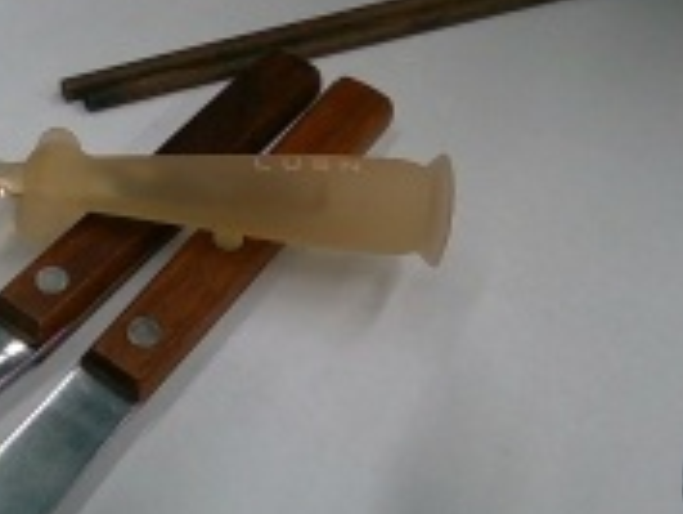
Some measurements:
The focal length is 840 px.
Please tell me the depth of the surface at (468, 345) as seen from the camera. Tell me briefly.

Depth: 16.8 centimetres.

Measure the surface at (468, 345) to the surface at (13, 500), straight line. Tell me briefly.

9.0 centimetres or so.

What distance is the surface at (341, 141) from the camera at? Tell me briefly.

That's 18.7 centimetres.

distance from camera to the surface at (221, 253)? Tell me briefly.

Maybe 15.7 centimetres.

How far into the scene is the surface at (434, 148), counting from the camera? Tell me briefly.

About 20.5 centimetres from the camera.

